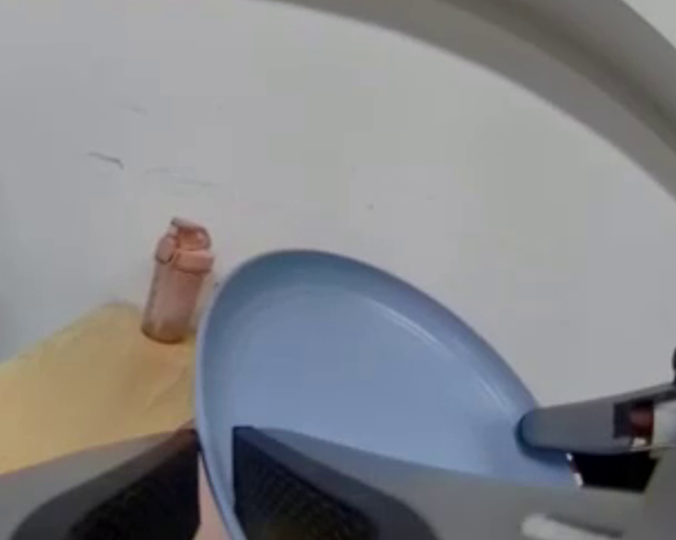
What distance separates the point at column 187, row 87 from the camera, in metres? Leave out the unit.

0.462

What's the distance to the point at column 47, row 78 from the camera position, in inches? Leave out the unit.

15.7

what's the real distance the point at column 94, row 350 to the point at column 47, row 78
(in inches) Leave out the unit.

20.7

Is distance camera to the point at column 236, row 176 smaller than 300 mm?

no

